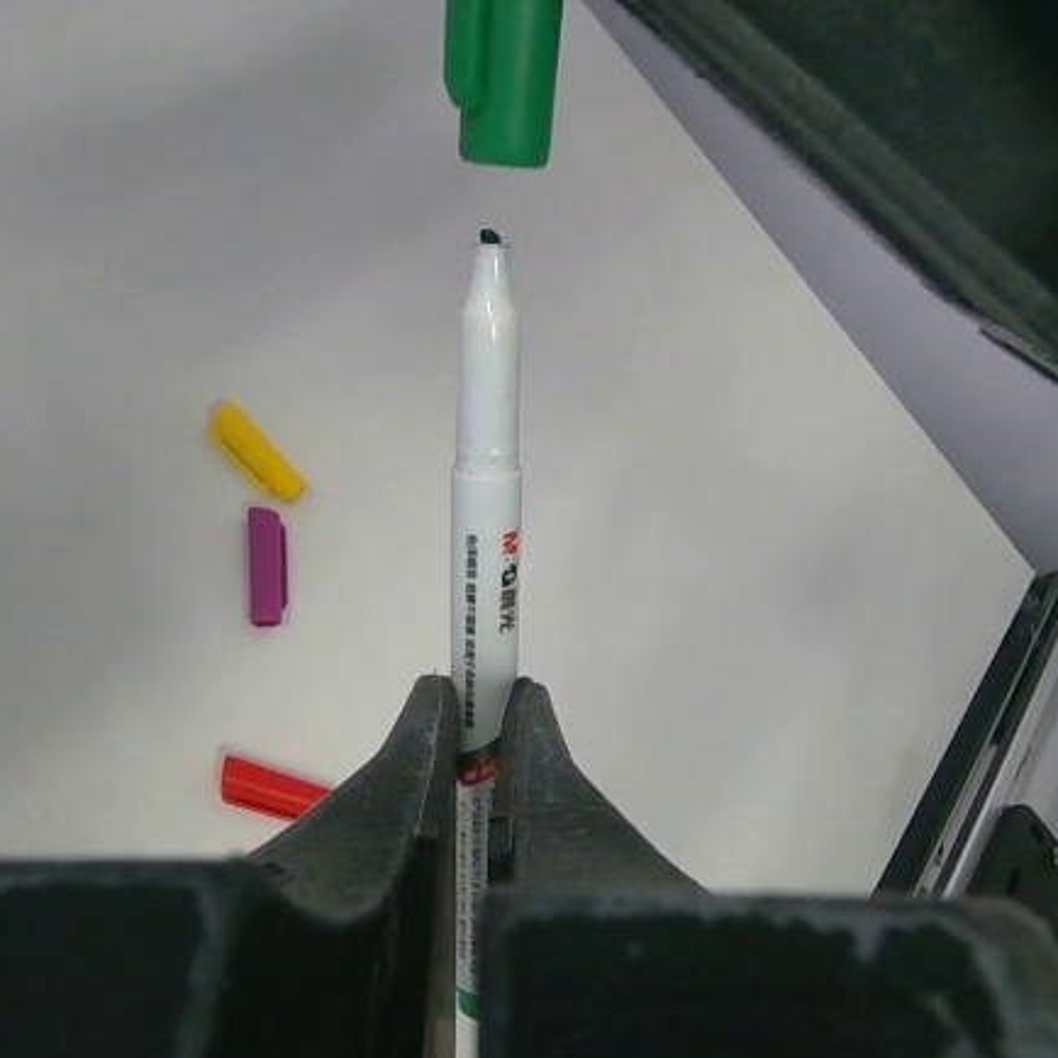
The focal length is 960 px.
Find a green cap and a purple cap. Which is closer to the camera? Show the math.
Green cap: at (503, 42), depth ≈ 10.6 cm
Purple cap: at (266, 530), depth ≈ 33.7 cm
Depths: 10.6 < 33.7
Closer: green cap
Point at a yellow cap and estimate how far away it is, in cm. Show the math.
Pixel: (232, 432)
Endpoints: (215, 411), (293, 498)
Size in pixels = √((293 − 215)² + (498 − 411)²) = 117 px
True size ≈ 4.2 cm
Distance from the camera = focal length × true size / size in pixels = 960 × 4.2 / 117 = 34.5 cm
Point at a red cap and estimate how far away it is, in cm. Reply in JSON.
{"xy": [249, 786], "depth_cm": 30.8}
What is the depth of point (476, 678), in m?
0.134
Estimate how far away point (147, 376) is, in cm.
34.1
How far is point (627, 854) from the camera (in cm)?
8.3
